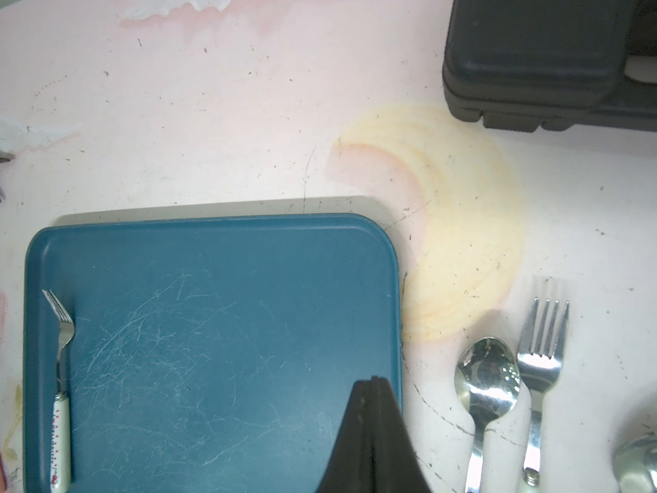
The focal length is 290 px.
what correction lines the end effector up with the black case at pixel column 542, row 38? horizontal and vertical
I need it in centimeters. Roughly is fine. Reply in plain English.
The alignment correction needed for the black case at pixel column 542, row 38 in the gripper's own frame is 7 centimetres to the right and 10 centimetres up.

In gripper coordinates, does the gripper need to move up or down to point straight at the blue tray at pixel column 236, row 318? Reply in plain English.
In the gripper frame, the vertical direction toward the blue tray at pixel column 236, row 318 is down.

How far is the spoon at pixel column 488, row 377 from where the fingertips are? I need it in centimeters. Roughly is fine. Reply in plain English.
Straight-line range from the fingertips to the spoon at pixel column 488, row 377: 9 centimetres.

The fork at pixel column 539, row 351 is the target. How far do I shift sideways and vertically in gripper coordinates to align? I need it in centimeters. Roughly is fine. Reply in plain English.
The alignment correction needed for the fork at pixel column 539, row 351 in gripper coordinates is 10 centimetres to the right and 5 centimetres down.

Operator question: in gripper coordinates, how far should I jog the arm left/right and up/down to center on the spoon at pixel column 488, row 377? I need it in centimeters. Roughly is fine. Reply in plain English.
The alignment correction needed for the spoon at pixel column 488, row 377 in the end effector's frame is 6 centimetres to the right and 5 centimetres down.

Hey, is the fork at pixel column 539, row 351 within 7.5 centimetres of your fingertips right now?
No.

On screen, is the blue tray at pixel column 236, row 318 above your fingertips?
Yes.

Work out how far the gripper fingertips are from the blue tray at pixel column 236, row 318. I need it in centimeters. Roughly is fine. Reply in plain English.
Measured from the fingertips, the blue tray at pixel column 236, row 318 is 17 centimetres away.

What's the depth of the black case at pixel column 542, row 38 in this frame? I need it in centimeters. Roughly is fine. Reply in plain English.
The black case at pixel column 542, row 38 has a depth from the camera of 12 centimetres.

